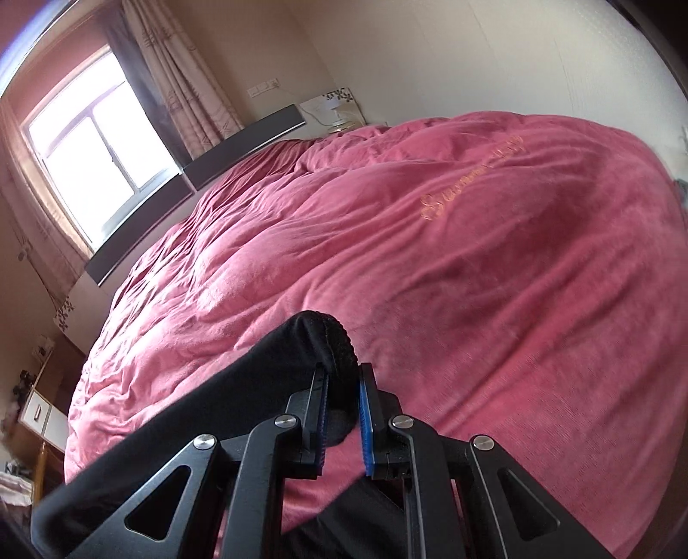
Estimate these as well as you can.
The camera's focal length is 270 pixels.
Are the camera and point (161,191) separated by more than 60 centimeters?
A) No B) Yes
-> B
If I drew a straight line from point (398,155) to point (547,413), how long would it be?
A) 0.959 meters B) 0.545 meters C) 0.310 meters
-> B
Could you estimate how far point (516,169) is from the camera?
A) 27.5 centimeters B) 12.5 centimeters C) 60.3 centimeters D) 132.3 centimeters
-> A
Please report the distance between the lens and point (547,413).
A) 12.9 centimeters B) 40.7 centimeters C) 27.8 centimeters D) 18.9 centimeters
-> A
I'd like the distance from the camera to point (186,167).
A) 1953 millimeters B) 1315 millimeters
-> B
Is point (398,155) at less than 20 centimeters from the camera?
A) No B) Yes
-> A
